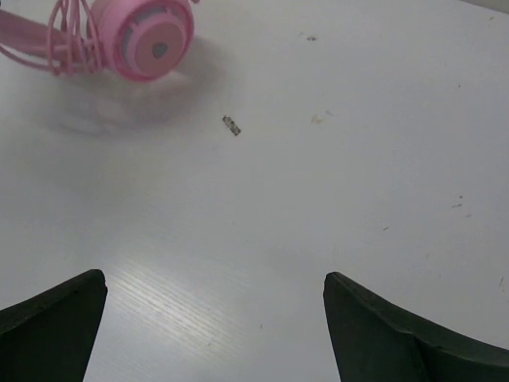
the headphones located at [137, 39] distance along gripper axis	0.28 meters
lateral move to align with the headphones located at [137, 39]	0.08 meters to the left
